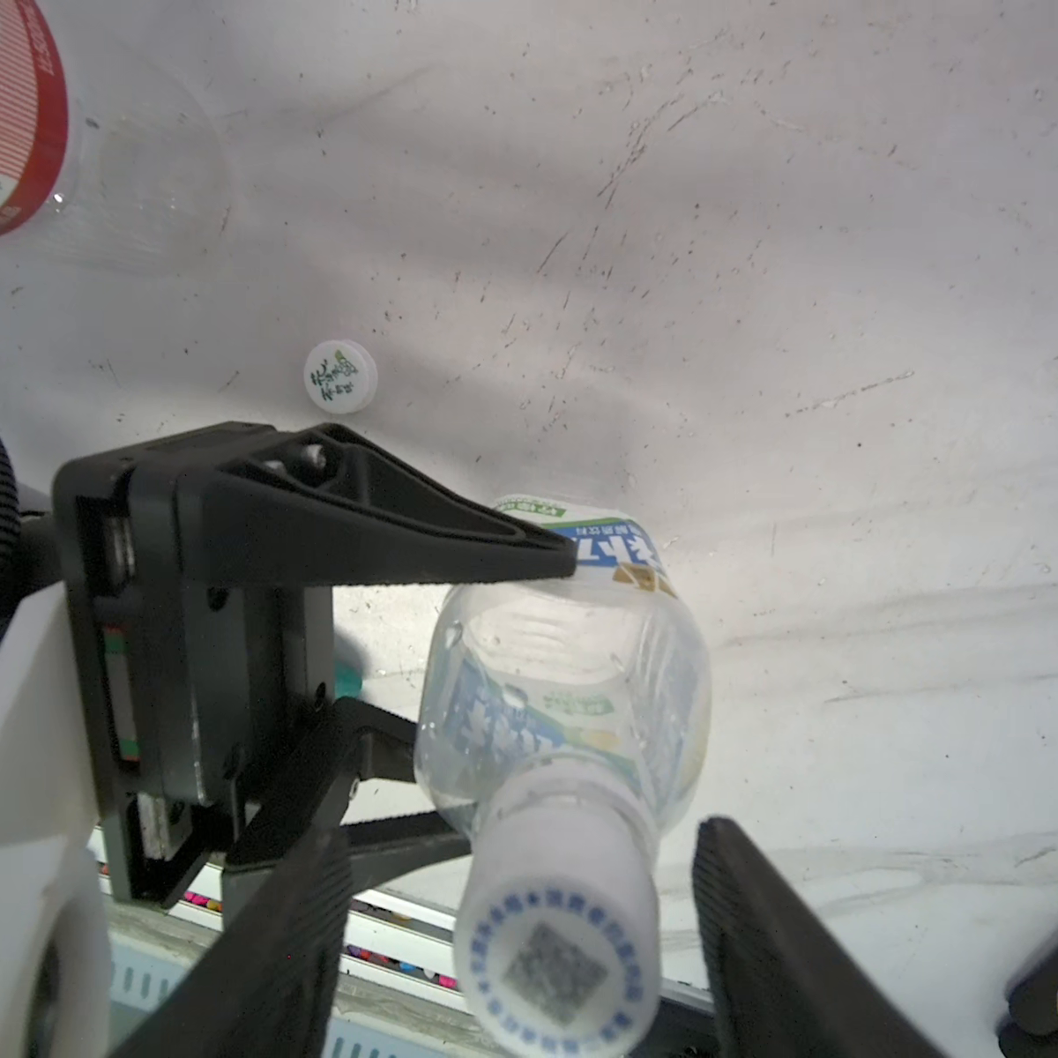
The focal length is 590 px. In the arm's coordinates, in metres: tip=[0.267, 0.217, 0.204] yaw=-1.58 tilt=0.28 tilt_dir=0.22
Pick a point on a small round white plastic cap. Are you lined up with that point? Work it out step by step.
Small round white plastic cap: pixel (559, 964)
Spot straight below the gripper: (521, 855)
Error right in the image ≈ 0.007 m
Error up in the image ≈ -0.004 m
Image right, in the arm's axes = (cos(yaw), sin(yaw)) = (cos(-1.58), sin(-1.58)) = (-0.009, -1.000)
Image up, in the arm's axes = (-sin(yaw), cos(yaw)) = (1.000, -0.009)
Move = error right × image right + error up × image up = 0.007 × (-0.009, -1.000) + (-0.004) × (1.000, -0.009) = (-0.004, -0.007) m
Target = tip + move = (0.267, 0.217) + (-0.004, -0.007) = (0.263, 0.210) m
Length of the move = √((-0.004)² + (-0.007)²) = 0.008 m
Lined up (within 0.02 m)? 0.008 < 0.02, so yes
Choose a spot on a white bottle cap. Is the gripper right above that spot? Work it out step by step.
White bottle cap: pixel (342, 376)
Spot straight below the gripper: (521, 855)
Error right in the image ≈ -0.090 m
Error up in the image ≈ 0.074 m
Image right, in the arm's axes = (cos(yaw), sin(yaw)) = (cos(-1.58), sin(-1.58)) = (-0.009, -1.000)
Image up, in the arm's axes = (-sin(yaw), cos(yaw)) = (1.000, -0.009)
Move = error right × image right + error up × image up = -0.090 × (-0.009, -1.000) + 0.074 × (1.000, -0.009) = (0.075, 0.089) m
Target = tip + move = (0.267, 0.217) + (0.075, 0.089) = (0.342, 0.306) m
Length of the move = √(0.075² + 0.089²) = 0.116 m
Lined up (within 0.02 m)? 0.116 ≥ 0.02, so no
